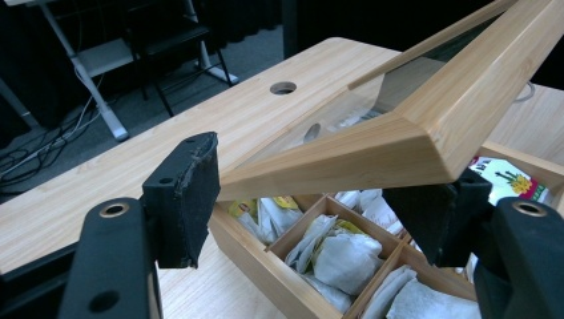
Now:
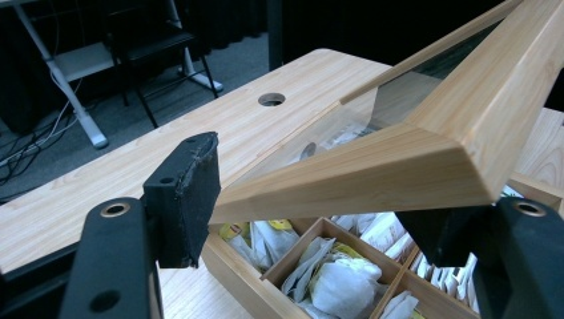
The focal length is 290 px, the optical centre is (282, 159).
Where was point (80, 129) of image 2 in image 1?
[102, 123]
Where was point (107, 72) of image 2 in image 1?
[127, 67]
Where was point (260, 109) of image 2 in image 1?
[271, 98]
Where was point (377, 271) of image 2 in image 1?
[377, 246]
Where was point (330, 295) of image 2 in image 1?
[331, 268]
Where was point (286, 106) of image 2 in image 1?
[297, 94]
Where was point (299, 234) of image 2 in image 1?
[304, 212]
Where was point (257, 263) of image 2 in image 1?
[263, 238]
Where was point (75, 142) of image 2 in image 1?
[98, 136]
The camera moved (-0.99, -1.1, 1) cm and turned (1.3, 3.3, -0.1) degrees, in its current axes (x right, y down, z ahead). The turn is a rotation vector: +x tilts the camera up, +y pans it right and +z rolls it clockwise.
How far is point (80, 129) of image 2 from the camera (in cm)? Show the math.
In image 1: (102, 123)
Lens distortion: small
Without the rotation = (102, 123) rotated by (-1.3, -3.3, 0.1) degrees = (79, 128)
Parallax in x = 79 − 80 = -1 px, too small to triangulate
Depth ≈ 174.0 cm
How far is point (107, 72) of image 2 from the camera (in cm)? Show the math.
In image 1: (127, 67)
Lens distortion: small
Without the rotation = (127, 67) rotated by (-1.3, -3.3, 0.1) degrees = (106, 71)
Parallax in x = 106 − 107 = -1 px, too small to triangulate
Depth ≈ 195.3 cm
